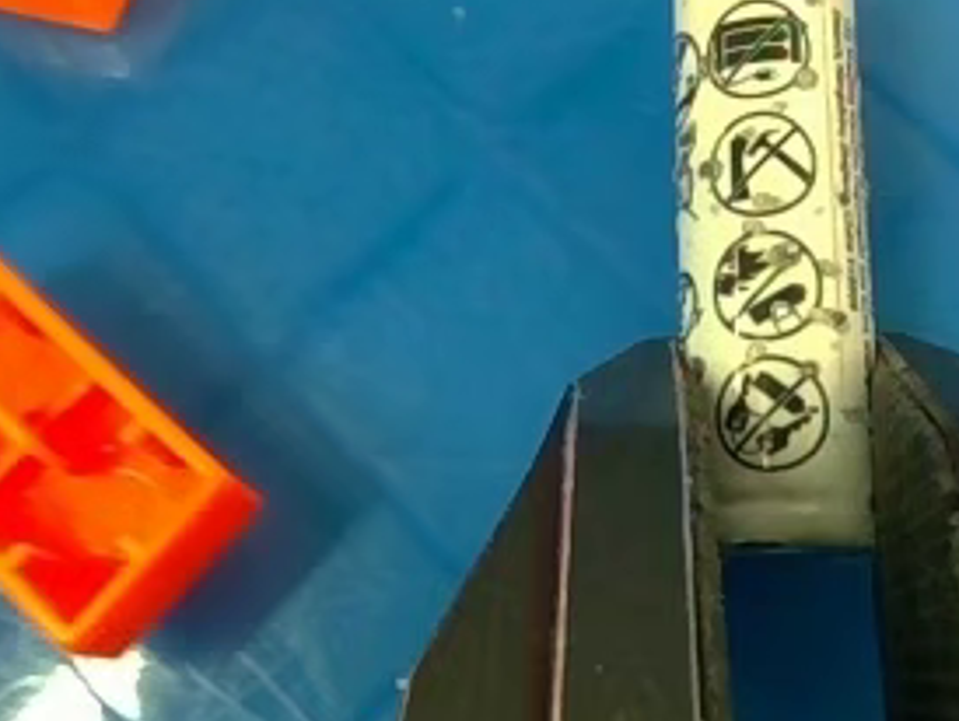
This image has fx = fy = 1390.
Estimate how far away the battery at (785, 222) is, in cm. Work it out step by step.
Physical size ≈ 1.3 cm
Edges: (681, 225), (863, 220)
Size in pixels = √((863 − 681)² + (225 − 220)²) = 182 px
Distance from the camera = focal length × physical size ÷ size in pixels = 1390 × 1.3 ÷ 182 = 9.9 cm
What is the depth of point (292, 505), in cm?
11.0
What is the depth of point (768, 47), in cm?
10.3
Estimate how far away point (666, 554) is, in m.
0.070
